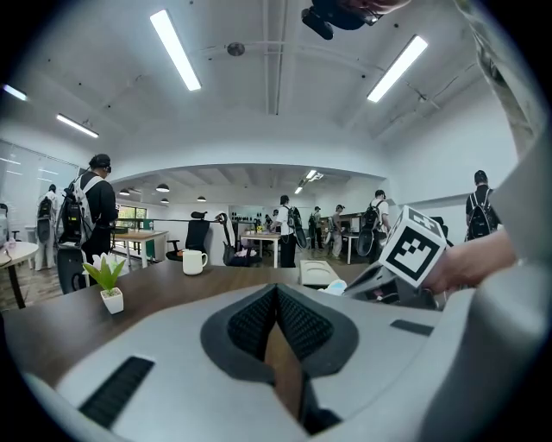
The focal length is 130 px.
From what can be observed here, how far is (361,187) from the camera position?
12.083ft

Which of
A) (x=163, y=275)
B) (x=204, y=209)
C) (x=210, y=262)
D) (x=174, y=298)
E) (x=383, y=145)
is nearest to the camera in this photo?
(x=174, y=298)

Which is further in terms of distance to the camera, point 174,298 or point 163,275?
point 163,275

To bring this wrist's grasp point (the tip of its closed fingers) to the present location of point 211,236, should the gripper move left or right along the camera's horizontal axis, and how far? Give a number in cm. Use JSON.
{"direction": "left", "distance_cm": 117.7}

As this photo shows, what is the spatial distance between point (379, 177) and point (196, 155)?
4189 millimetres

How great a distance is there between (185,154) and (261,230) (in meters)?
2.61

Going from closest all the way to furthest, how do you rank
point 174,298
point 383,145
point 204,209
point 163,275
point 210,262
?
point 174,298
point 163,275
point 210,262
point 383,145
point 204,209

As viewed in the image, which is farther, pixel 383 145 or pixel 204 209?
pixel 204 209

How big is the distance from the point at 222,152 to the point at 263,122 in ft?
3.63

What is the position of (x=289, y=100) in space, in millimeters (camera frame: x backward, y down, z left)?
(-2068, -2422, -284)

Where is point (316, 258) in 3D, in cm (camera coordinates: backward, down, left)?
(-368.9, 114.6, -121.4)

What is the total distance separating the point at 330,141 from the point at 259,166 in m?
1.66

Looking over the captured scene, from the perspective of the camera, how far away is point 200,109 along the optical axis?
88.35 inches

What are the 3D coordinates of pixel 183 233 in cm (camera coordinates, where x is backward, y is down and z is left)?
(-223.3, 26.3, 180.5)

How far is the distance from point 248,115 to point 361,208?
4.10m

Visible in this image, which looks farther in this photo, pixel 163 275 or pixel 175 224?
pixel 175 224

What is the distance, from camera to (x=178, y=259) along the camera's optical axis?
1662mm

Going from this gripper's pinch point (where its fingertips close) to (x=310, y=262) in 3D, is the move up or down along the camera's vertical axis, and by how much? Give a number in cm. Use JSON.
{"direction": "down", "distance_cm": 13.0}

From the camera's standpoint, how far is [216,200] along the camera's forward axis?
4954 millimetres

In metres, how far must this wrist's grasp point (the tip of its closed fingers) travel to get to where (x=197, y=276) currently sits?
0.54

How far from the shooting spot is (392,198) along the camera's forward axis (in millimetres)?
2378

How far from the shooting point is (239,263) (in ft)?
6.02

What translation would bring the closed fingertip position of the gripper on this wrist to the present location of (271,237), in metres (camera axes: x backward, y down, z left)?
(-2.325, 0.282, 0.086)

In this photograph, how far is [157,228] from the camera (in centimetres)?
219.9

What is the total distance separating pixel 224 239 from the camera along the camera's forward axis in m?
2.25

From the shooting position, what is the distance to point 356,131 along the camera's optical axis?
247.2cm

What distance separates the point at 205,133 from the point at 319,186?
4532mm
